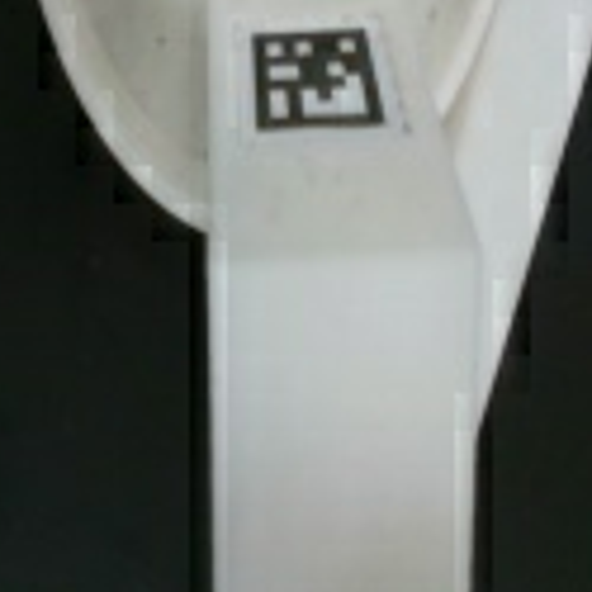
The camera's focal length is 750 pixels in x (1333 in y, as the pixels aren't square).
Question: Depth comparison between pixel (400,229) and pixel (16,537): which is farther?
Answer: Pixel (16,537)

Question: Depth comparison between pixel (172,153) and pixel (542,499): which is farther?
Answer: Pixel (542,499)

Question: What distance separates pixel (584,153) from the camera, in inches?
Answer: 7.6 inches

